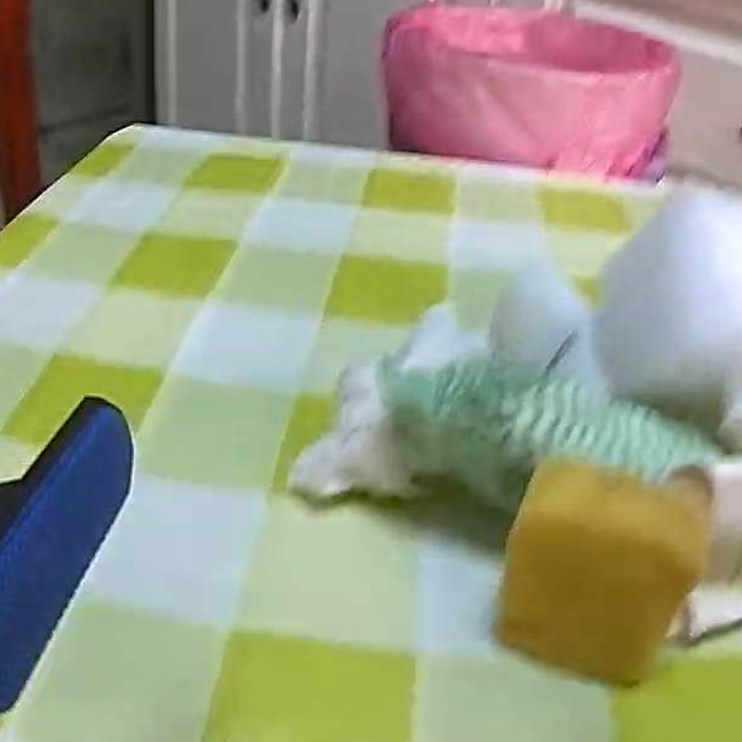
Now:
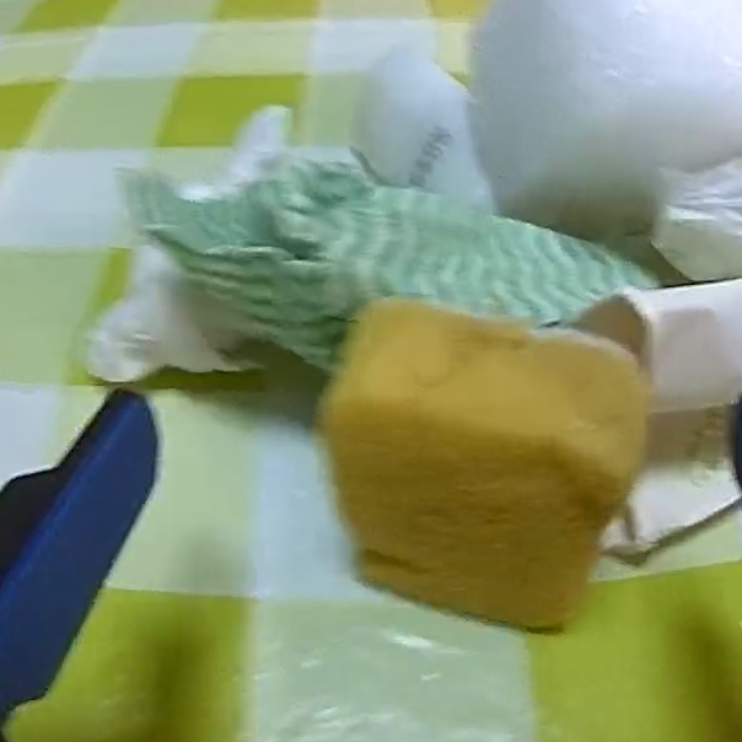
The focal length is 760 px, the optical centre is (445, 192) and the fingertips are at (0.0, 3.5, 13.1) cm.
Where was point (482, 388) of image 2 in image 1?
[619, 509]
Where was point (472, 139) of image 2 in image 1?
[592, 344]
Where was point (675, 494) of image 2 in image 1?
[721, 601]
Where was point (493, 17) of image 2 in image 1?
[623, 262]
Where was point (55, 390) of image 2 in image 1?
[262, 496]
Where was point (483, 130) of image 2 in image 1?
[605, 341]
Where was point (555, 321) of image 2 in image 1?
[655, 474]
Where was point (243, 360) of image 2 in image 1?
[418, 489]
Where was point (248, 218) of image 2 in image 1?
[462, 392]
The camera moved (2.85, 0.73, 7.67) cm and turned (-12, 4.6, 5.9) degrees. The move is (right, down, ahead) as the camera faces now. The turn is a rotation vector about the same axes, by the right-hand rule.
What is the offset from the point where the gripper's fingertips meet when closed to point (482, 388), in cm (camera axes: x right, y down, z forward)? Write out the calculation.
Same point in image 1: (619, 509)
Lens distortion: too large to triangulate
Depth ~ 11.0 cm
Right of the camera = (x - centre x) * depth / focal length = (482 - 445) * 11.0 / 760 = 0.5 cm
Down from the camera = (y - centre y) * depth / focal length = (388 - 192) * 11.0 / 760 = 2.8 cm
Offset = (right, down, depth) - fingertips = (0.5, 2.8, 11.0) - (0.0, 3.5, 13.1) = (0.5, -0.7, -2.1) cm
If I closed now, would that point be between the fingertips? maybe
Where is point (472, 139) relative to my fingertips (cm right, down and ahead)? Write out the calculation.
Same point in image 1: (592, 344)
Lens distortion: too large to triangulate
Depth ~ 19.4 cm
Right of the camera = (x - centre x) * depth / focal length = (472 - 445) * 19.4 / 760 = 0.7 cm
Down from the camera = (y - centre y) * depth / focal length = (139 - 192) * 19.4 / 760 = -1.4 cm
Offset = (right, down, depth) - fingertips = (0.7, -1.4, 19.4) - (0.0, 3.5, 13.1) = (0.7, -4.9, 6.3) cm
If I closed now, would that point be between the fingertips? no
